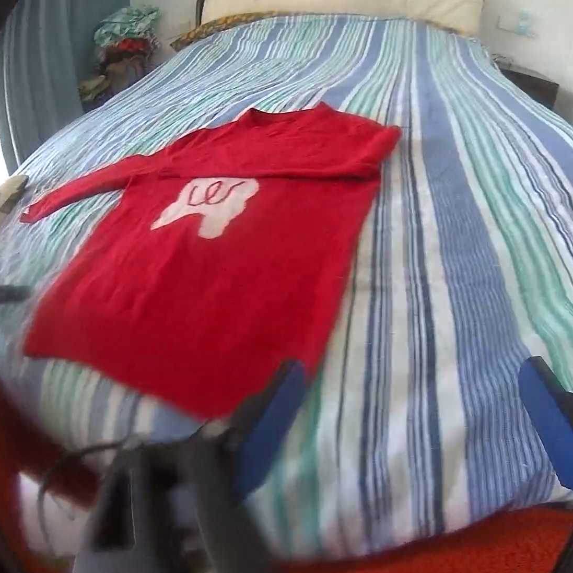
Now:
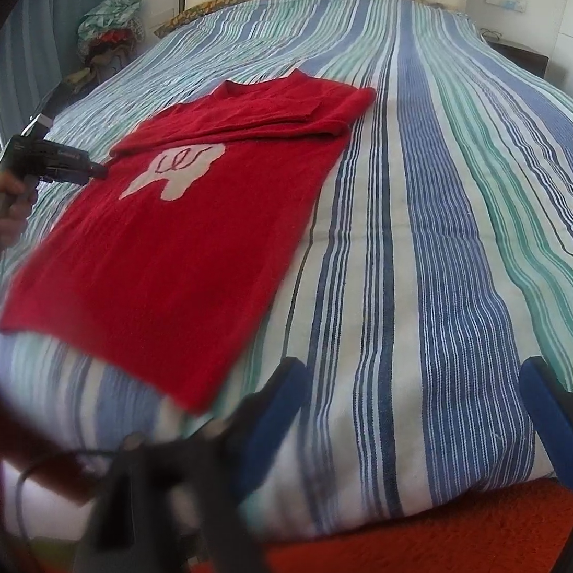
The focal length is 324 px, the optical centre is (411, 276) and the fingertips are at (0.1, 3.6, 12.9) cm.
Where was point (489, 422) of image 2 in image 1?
[518, 455]
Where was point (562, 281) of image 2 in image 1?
out of view
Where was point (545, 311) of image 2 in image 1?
[564, 359]
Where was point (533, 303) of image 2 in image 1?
[554, 352]
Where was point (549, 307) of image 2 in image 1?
[567, 356]
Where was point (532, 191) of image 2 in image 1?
[551, 239]
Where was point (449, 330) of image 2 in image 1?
[484, 378]
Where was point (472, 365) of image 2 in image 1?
[505, 407]
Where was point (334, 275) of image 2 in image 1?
[380, 326]
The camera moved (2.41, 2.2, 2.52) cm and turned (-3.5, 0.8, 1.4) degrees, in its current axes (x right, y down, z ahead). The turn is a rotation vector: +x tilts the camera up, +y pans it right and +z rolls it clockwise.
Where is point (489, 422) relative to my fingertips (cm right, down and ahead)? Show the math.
In image 1: (518, 455)
Lens distortion: too large to triangulate
Depth ≈ 13.7 cm
Right of the camera ≈ 3.6 cm
Down from the camera ≈ 6.9 cm
From the fingertips = (right, down, depth) − fingertips = (3.6, 6.9, 13.7) − (0.1, 3.6, 12.9) = (3.5, 3.3, 0.8) cm
Between the fingers? no
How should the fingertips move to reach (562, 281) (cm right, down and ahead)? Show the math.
In image 1: out of view, so can't triangulate
Depth ≈ 20.3 cm
Right of the camera ≈ 10.3 cm
Down from the camera ≈ 0.4 cm
From the fingertips = (right, down, depth) − fingertips = (10.3, 0.4, 20.3) − (0.1, 3.6, 12.9) = (10.2, -3.2, 7.4) cm
Between the fingers? no
